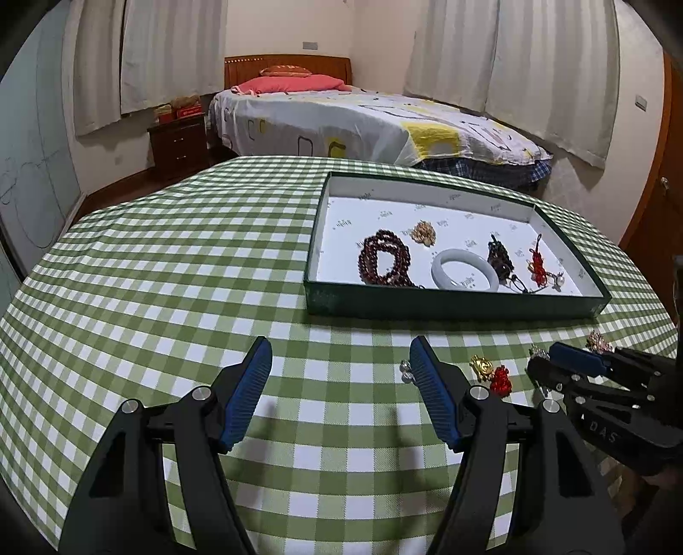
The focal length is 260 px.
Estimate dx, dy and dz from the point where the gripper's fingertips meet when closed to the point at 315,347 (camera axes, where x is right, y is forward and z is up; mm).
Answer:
(-17, 44, -14)

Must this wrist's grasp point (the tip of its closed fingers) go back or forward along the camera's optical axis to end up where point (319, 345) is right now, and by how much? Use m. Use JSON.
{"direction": "forward", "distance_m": 0.046}

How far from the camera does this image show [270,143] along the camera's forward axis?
1.028 meters

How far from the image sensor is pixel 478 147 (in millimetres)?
699

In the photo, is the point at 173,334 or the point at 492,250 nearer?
the point at 173,334

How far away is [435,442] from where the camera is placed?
0.414 feet

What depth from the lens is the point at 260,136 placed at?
109.0 centimetres

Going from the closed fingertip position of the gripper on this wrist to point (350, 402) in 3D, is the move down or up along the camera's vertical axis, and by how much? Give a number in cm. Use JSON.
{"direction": "down", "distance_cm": 4.2}

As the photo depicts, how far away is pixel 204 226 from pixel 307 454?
10.53 inches

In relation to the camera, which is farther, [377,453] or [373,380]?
[373,380]

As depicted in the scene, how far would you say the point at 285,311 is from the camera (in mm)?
196

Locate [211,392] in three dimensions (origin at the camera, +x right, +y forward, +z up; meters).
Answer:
(-0.042, 0.072, -0.038)

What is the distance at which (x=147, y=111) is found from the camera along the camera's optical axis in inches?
54.88

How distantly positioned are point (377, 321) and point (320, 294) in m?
0.049

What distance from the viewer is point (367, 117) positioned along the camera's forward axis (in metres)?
0.577

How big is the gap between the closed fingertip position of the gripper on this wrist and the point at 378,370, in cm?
5.0

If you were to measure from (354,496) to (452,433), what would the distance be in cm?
8.3

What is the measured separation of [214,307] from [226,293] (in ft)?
0.056

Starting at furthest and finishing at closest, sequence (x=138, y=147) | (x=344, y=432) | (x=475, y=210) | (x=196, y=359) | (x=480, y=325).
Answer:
(x=138, y=147), (x=475, y=210), (x=480, y=325), (x=196, y=359), (x=344, y=432)

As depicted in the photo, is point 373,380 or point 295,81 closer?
point 373,380

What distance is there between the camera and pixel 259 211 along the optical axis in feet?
1.013

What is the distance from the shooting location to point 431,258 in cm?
25.6

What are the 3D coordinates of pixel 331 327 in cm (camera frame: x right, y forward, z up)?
(-0.7, 18.8, -3.7)

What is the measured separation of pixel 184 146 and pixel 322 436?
85.11 inches

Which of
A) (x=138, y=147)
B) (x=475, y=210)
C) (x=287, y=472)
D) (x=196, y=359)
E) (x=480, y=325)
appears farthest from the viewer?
(x=138, y=147)

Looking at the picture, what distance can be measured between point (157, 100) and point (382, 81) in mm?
2062

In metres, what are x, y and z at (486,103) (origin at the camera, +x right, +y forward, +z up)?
(1.039, 1.371, 1.232)
